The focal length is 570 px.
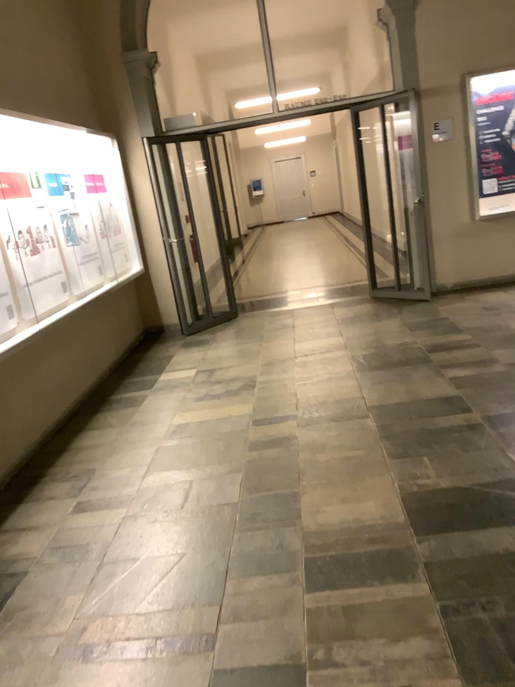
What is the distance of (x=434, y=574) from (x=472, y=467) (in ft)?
2.63

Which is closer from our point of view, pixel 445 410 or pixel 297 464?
pixel 297 464

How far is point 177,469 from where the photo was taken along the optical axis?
3266 millimetres

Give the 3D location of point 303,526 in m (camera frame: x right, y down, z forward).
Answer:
(0.21, 0.84, 2.54)

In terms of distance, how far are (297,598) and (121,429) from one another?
2206 mm

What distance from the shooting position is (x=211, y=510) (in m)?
2.79

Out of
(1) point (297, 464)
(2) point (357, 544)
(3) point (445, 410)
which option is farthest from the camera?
(3) point (445, 410)

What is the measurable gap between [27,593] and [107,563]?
0.34 metres

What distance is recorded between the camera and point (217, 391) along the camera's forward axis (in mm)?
4395

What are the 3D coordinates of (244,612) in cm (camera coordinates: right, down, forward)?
(-4, 100, 208)

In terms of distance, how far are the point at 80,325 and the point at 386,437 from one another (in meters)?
2.71

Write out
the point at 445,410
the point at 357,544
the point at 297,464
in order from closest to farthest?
the point at 357,544
the point at 297,464
the point at 445,410

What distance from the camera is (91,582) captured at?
94.1 inches

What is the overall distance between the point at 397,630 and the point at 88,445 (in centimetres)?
249

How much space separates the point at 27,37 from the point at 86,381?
2.70m

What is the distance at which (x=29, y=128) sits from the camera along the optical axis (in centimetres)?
432

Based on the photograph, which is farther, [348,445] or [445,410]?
[445,410]

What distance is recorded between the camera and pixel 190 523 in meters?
2.71

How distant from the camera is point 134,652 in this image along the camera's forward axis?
1.97 meters

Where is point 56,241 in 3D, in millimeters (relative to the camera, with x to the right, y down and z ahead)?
(-1565, -739, 4496)

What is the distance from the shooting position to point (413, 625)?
1.90 metres

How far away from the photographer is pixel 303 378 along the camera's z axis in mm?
4367

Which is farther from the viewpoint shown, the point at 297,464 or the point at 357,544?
the point at 297,464
